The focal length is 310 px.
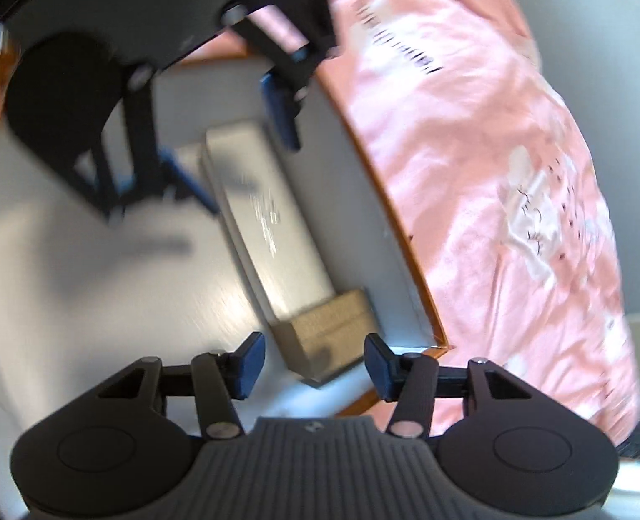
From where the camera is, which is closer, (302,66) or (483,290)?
(302,66)

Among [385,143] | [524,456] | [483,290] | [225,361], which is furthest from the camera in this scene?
[483,290]

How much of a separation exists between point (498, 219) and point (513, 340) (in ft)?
0.621

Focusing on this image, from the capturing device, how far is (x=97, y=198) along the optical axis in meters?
0.119

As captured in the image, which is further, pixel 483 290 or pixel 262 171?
pixel 483 290

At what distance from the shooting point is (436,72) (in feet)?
1.161

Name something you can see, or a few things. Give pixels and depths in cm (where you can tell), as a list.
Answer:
- tan box [329, 323]
- orange-rimmed box [387, 206]
- white case [271, 218]: 27.0 cm

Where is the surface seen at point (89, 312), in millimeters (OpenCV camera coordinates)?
(-192, 43, 206)

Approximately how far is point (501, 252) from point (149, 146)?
0.460 metres

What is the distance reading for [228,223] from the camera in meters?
0.262

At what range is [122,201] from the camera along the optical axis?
0.426 feet

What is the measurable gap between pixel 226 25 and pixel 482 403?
15.8 cm

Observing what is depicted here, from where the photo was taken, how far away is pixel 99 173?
0.363 ft

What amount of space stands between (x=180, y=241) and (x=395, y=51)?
379 mm

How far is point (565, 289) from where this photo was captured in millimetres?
492

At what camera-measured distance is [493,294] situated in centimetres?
39.5

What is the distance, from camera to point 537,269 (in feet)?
1.462

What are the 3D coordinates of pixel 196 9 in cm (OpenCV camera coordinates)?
(-4.7, -9.7, 8.4)
